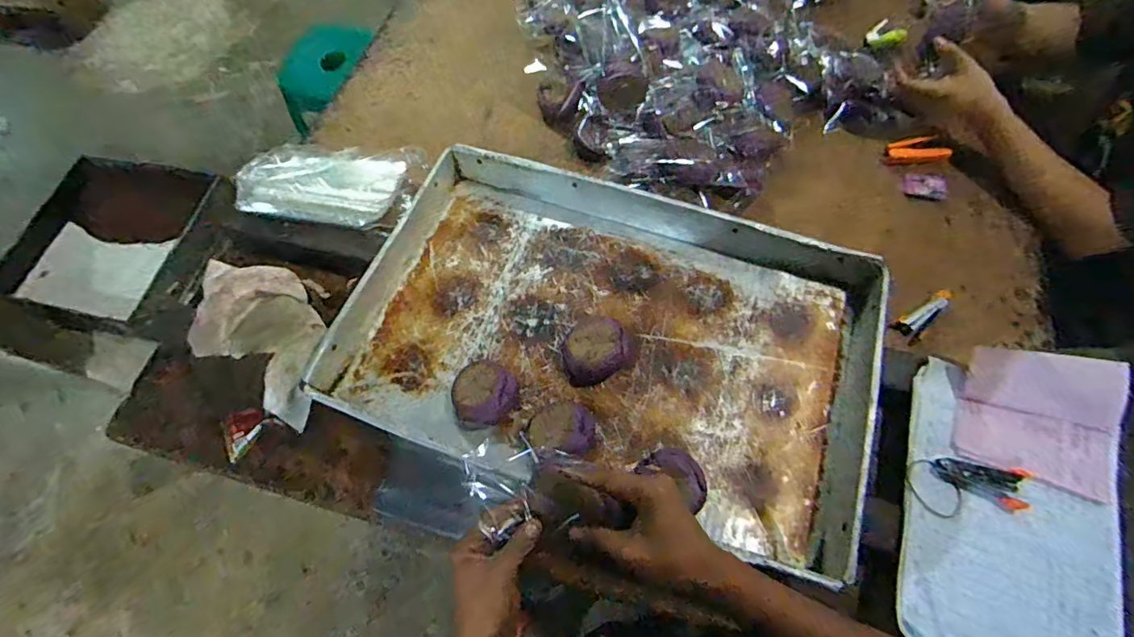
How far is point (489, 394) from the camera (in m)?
0.622
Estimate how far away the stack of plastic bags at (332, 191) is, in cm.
79.8
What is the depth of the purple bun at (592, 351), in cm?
66.0
